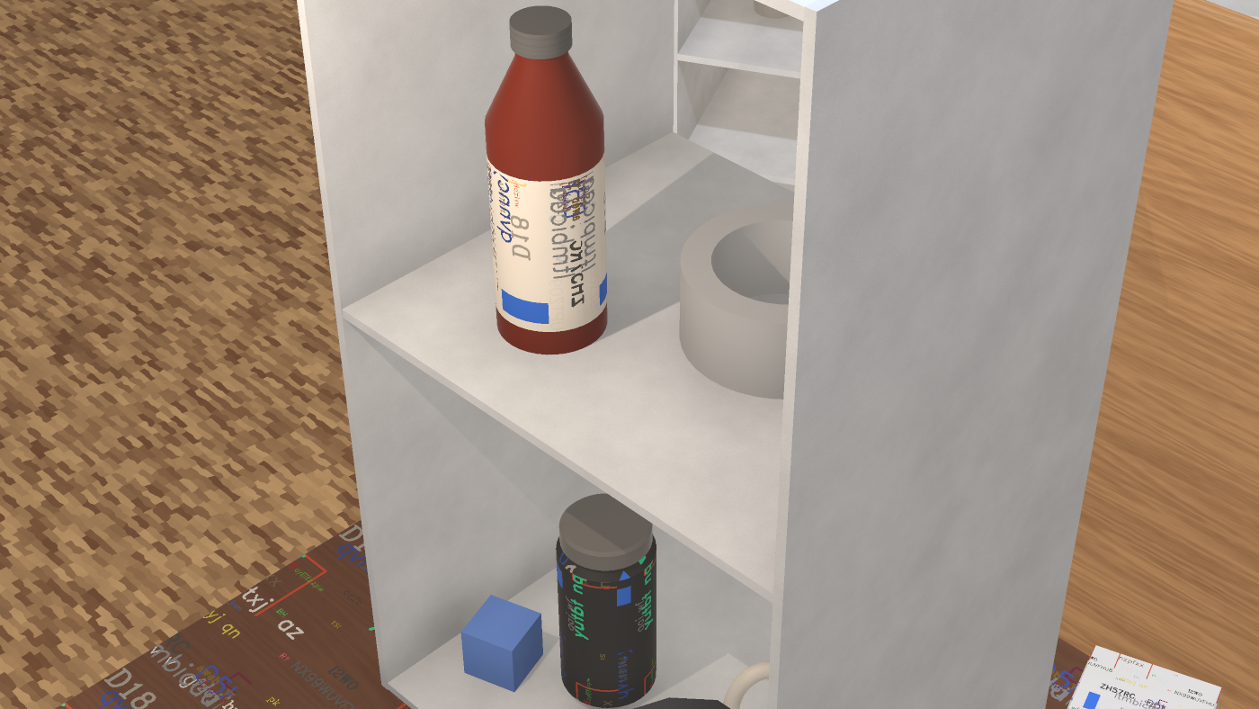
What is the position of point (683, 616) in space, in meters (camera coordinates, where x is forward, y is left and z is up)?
(1.273, -0.036, -0.172)

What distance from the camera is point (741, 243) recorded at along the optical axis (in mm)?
1030

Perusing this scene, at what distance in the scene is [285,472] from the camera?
242.5 centimetres

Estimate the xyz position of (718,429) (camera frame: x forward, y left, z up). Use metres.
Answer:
(0.967, -0.045, -0.037)

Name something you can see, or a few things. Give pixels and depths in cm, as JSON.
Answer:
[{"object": "jar", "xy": [606, 602], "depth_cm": 114.7}]

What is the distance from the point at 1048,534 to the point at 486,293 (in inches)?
13.23

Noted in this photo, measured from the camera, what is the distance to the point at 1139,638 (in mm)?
1598

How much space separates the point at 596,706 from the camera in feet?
3.948

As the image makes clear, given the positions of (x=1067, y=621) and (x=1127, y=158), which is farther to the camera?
(x=1067, y=621)

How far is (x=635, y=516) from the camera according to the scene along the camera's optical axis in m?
1.152

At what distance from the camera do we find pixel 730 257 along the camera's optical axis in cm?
103.0

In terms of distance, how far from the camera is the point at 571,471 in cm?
127.5

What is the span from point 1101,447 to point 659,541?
41.0 centimetres

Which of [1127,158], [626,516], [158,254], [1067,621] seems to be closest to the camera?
[1127,158]

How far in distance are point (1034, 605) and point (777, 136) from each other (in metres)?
1.226

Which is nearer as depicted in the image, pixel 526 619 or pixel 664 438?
pixel 664 438

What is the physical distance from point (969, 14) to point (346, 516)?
1.696 meters

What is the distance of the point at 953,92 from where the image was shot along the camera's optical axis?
2.574 feet
